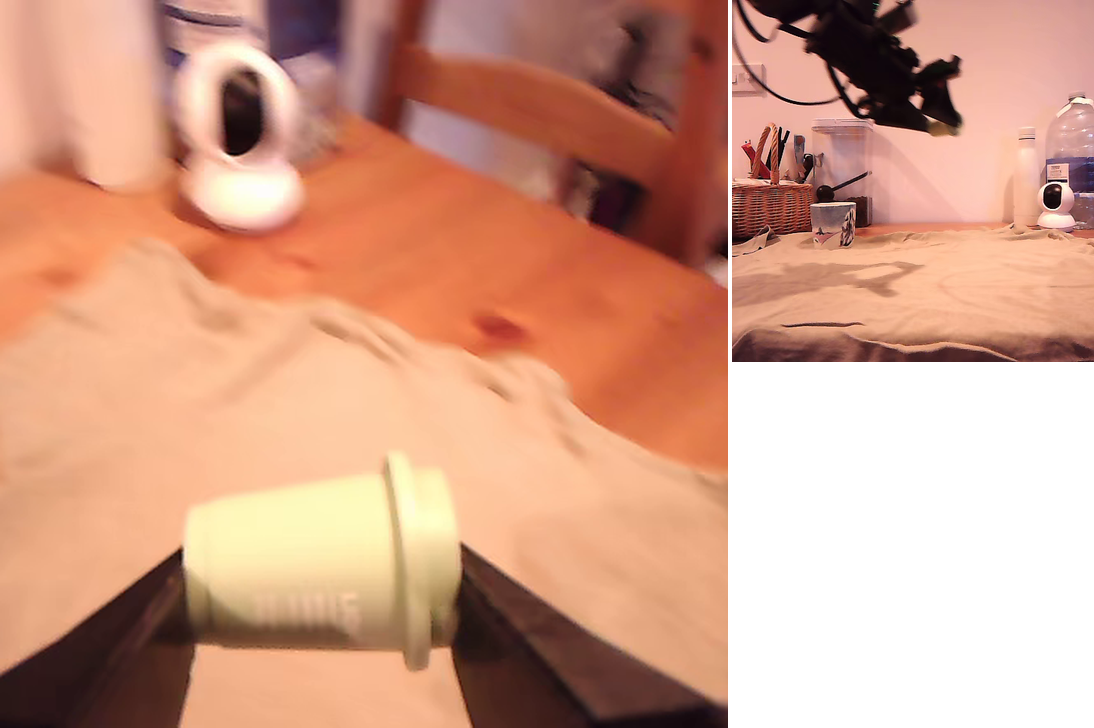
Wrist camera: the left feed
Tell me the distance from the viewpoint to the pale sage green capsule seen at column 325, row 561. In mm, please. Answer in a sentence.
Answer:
The pale sage green capsule seen at column 325, row 561 has a depth from the camera of 111 mm.
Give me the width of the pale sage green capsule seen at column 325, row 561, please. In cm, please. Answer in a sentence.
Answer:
To fit around the pale sage green capsule seen at column 325, row 561, the fingers should spread 2.6 cm.
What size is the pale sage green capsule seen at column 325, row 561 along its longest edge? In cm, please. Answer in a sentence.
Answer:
The estimate for the length of the pale sage green capsule seen at column 325, row 561 is 4.4 cm.
